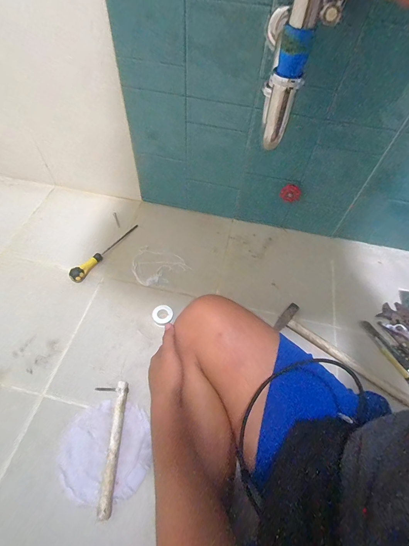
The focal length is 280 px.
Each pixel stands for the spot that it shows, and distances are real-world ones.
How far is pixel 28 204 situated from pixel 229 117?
0.741 metres

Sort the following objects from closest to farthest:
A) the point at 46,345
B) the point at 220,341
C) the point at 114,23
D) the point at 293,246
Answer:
the point at 220,341
the point at 114,23
the point at 46,345
the point at 293,246

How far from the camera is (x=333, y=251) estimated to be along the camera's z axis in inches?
32.86

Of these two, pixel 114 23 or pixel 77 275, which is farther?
pixel 77 275

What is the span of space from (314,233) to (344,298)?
22.9 cm

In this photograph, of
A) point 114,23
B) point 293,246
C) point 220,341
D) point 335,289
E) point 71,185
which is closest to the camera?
point 220,341

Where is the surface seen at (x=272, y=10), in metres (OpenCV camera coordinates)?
(0.115, -0.446, 0.478)

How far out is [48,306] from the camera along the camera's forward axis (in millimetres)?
749

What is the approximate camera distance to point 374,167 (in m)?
0.681

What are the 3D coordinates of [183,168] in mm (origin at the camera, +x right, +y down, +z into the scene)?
(-58, -297, 798)

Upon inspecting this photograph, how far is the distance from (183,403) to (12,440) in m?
0.393

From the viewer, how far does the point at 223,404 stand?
1.519 ft

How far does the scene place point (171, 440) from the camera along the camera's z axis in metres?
0.388

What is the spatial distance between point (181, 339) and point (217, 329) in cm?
6.7

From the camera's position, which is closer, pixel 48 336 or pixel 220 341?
pixel 220 341

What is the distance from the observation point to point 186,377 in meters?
0.477

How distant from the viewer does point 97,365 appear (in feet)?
2.101

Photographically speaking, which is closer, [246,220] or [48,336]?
[48,336]

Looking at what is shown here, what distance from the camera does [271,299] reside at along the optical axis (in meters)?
0.742

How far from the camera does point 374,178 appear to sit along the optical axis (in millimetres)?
707

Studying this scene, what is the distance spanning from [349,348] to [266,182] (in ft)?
1.536

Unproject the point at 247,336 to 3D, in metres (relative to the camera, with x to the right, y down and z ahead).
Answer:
(0.073, 0.109, 0.485)

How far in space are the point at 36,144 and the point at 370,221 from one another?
1.042 metres
